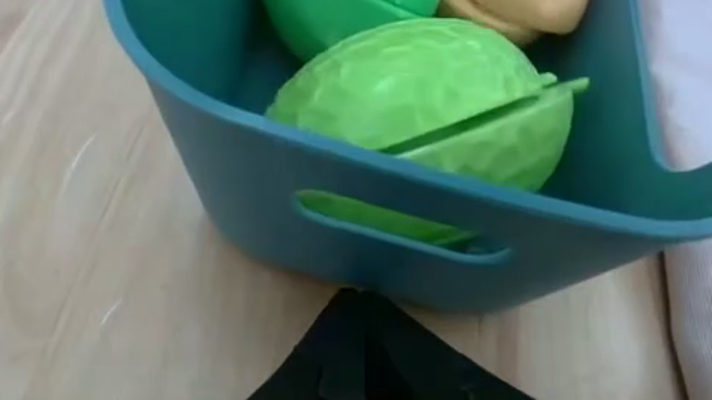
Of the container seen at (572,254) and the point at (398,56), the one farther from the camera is the point at (398,56).
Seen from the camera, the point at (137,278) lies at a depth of 4.0 inches.
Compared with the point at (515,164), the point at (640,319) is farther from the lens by 0.9 inches.
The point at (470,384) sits 2.5 inches from the camera.
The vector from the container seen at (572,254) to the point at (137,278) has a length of 3.3 inches.
